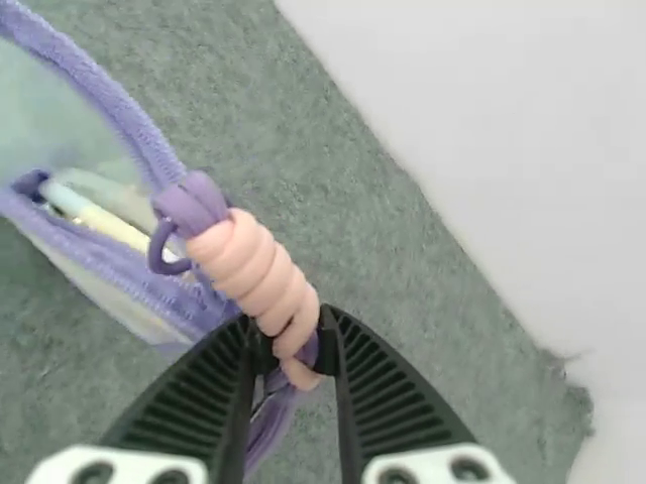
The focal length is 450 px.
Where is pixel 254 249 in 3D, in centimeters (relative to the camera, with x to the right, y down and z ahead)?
(-1.6, 0.1, 9.5)

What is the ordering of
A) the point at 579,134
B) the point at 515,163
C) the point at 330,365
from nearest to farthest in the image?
1. the point at 330,365
2. the point at 579,134
3. the point at 515,163

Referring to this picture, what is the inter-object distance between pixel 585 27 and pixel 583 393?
0.463 meters

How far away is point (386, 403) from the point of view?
0.291 ft

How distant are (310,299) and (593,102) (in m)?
0.338

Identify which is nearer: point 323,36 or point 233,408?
point 233,408

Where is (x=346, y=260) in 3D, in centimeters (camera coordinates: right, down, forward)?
(1.3, 1.7, 42.4)

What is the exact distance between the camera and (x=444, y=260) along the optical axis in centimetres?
50.5

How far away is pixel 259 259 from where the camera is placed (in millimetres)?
95

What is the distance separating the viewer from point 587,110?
353 millimetres

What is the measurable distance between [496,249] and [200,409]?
466 mm

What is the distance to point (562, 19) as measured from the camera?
1.044 ft

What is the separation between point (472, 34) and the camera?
35.9cm

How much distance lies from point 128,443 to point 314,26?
1.401 feet

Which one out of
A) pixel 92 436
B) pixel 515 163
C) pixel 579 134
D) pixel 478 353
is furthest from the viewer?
pixel 478 353

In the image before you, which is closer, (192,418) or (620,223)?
(192,418)

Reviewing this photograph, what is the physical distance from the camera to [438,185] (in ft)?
1.587

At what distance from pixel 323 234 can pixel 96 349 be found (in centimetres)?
20.2

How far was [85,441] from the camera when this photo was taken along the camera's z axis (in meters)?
0.280

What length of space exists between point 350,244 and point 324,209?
0.042 m

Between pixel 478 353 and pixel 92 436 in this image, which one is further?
pixel 478 353

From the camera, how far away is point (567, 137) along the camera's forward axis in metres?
0.377

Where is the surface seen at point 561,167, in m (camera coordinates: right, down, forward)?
(0.199, -0.065, 0.399)
